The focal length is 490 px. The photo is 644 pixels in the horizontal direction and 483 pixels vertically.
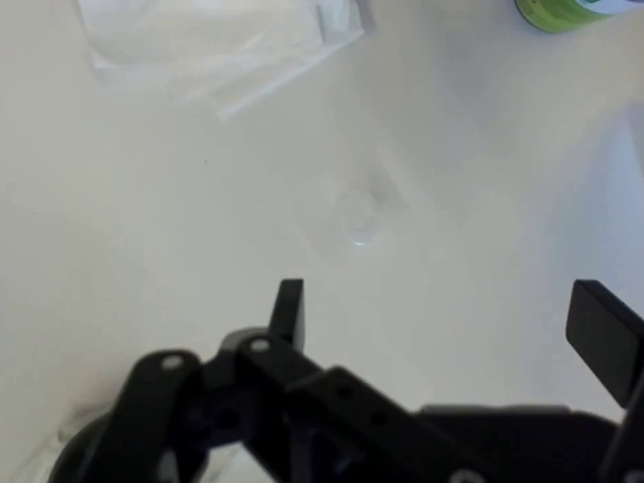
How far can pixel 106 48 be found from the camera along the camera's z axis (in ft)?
0.84

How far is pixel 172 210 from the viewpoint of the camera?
0.936 ft

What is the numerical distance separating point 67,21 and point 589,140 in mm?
287

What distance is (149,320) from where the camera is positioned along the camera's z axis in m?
0.30

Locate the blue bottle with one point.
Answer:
[553,15]

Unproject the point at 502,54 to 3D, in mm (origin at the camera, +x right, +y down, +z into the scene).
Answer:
(96, -100, 260)

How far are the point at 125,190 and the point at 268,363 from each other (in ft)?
0.68

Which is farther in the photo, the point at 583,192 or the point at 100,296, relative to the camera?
the point at 100,296

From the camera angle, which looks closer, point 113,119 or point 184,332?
point 113,119

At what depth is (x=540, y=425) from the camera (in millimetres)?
90

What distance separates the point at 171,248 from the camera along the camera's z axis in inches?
11.46

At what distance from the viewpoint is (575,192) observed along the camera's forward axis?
277 mm

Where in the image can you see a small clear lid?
[359, 216]

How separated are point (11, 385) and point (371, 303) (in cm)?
23.1

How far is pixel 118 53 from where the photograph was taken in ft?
0.84

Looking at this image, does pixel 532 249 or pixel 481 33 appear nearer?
pixel 481 33

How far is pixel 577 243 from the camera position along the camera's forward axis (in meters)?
0.28

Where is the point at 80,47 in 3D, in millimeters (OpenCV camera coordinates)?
(-126, -102, 264)

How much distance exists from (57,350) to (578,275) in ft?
1.05

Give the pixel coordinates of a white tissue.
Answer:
[217,47]
